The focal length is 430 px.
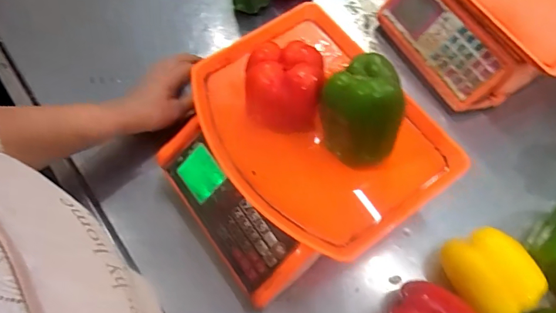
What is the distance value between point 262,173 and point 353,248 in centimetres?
12.6

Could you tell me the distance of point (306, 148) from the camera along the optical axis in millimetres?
480

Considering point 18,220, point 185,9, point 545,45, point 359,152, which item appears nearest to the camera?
point 18,220

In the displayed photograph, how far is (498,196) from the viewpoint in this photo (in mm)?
576

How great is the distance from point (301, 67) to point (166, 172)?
240 millimetres

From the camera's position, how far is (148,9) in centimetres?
74.4

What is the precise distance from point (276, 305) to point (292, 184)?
0.516 feet

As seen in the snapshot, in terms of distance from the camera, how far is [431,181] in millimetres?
459

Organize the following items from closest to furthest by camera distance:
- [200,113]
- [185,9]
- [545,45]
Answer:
[200,113] → [545,45] → [185,9]

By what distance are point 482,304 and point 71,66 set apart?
0.67m

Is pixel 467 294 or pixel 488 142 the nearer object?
pixel 467 294

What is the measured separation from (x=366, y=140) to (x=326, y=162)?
5.9cm

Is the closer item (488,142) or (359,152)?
(359,152)

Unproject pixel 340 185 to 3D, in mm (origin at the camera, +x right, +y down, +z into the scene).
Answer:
(69, 31, 468)

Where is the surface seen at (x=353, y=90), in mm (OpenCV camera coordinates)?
(68, -59, 388)

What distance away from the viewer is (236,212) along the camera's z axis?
0.51 m

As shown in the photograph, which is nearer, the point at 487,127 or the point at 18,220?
the point at 18,220

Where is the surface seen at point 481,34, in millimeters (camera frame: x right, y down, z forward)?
(278, -166, 585)

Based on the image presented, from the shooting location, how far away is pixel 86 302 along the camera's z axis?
25.3cm

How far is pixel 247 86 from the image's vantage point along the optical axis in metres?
0.45

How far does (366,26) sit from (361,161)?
1.091ft

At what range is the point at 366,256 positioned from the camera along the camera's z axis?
0.55 metres

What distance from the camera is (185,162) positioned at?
0.55 metres
